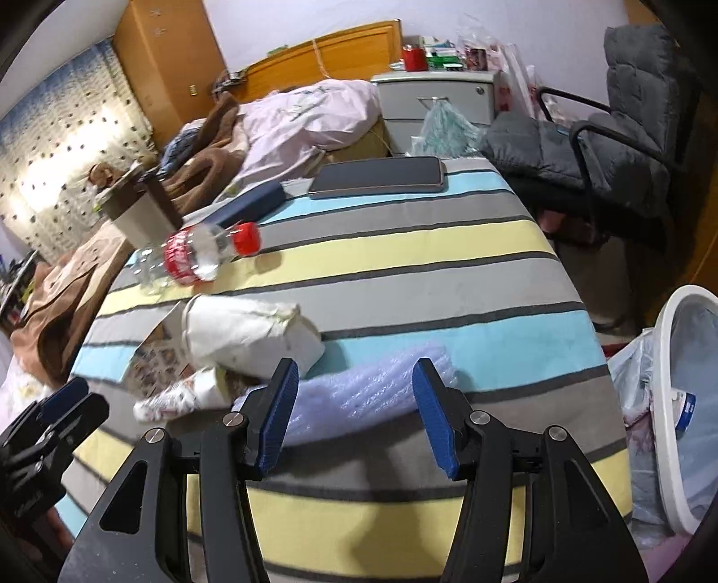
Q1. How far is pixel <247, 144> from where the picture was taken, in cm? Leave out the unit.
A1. 91.3

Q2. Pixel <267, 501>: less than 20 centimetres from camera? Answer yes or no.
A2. Yes

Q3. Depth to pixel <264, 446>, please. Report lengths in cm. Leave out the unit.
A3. 6.8

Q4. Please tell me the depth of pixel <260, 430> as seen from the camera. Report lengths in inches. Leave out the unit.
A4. 2.8

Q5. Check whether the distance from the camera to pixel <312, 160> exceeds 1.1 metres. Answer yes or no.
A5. No

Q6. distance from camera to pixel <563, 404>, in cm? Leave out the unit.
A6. 11.1

